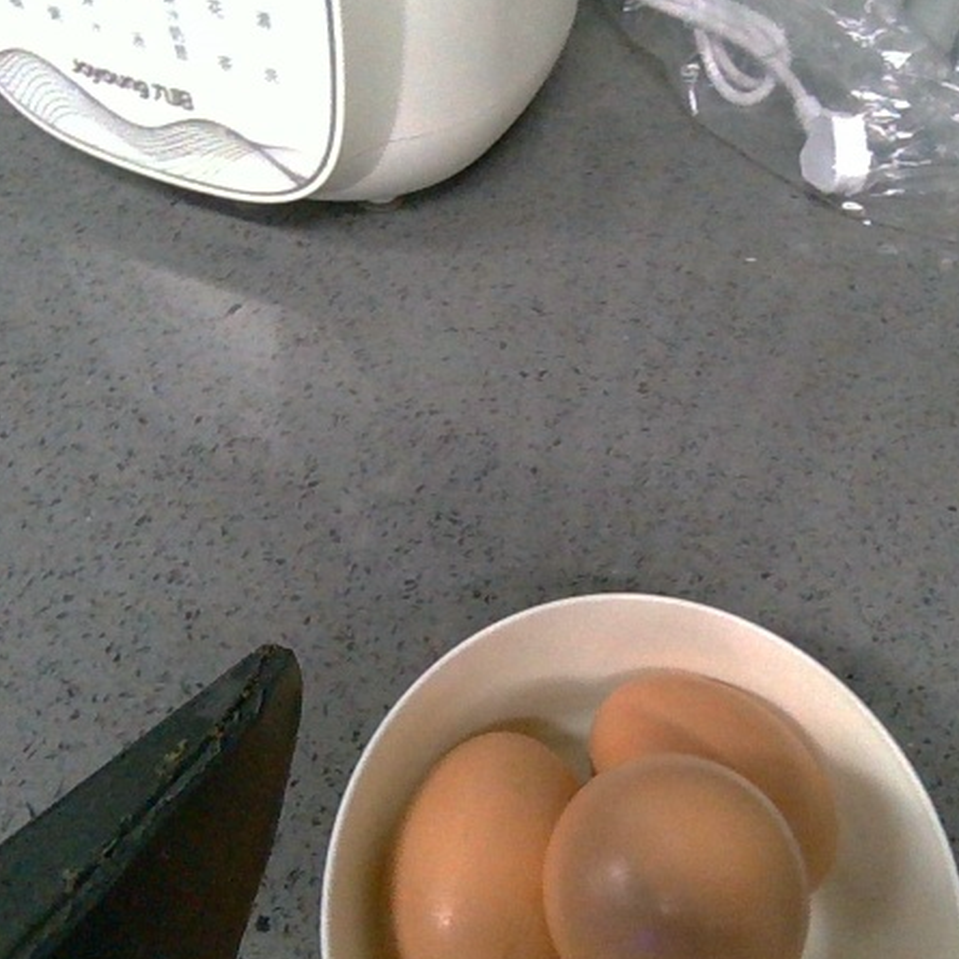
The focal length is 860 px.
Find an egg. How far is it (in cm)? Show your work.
Location: (686, 714)
Opposite edges: (609, 697), (837, 820)
Span in pixels = √((837 - 609)² + (820 - 697)²) = 259 px
Actual span ≈ 5.3 cm
Depth = focal length · actual span / span in pixels = 860 · 5.3 / 259 = 17.6 cm
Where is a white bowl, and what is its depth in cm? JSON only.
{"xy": [888, 921], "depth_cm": 16.8}
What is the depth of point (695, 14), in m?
0.424
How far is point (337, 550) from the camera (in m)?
0.245
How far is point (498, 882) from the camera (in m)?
0.155
